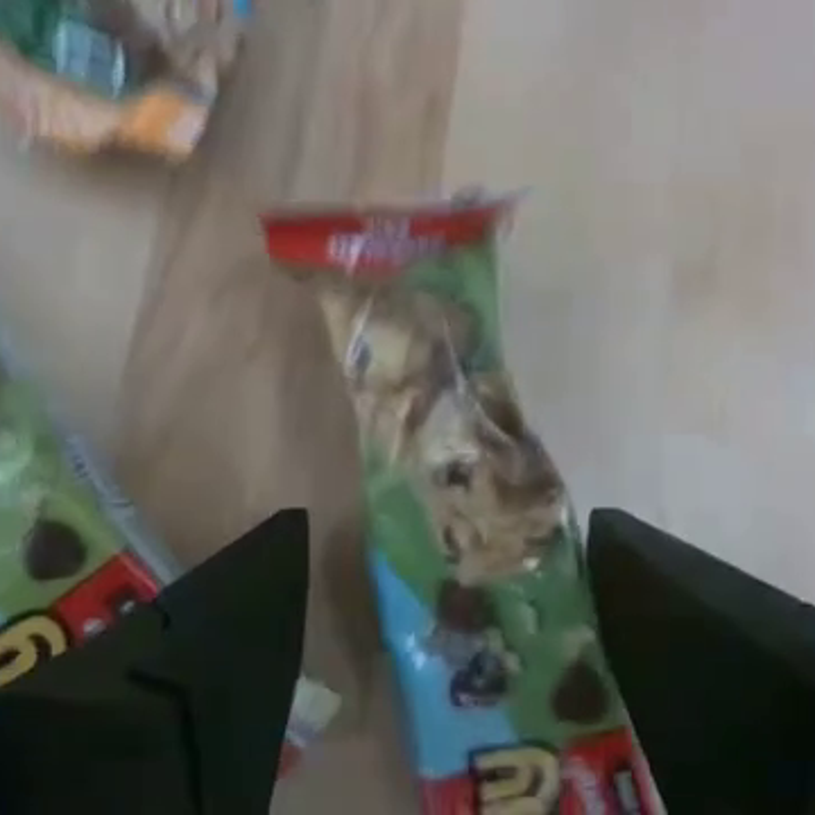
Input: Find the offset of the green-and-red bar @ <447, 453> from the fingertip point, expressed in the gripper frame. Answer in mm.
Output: 2mm left, 16mm up, 4mm back
